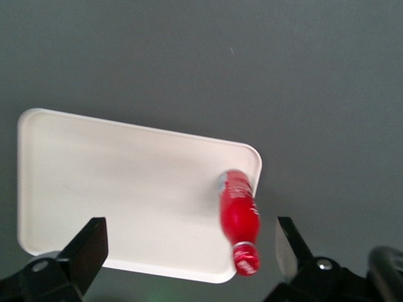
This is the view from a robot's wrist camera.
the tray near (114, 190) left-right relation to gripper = left
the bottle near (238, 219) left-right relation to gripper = right
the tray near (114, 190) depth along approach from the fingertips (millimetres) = 306
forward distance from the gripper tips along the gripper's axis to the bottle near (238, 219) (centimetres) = 17.6
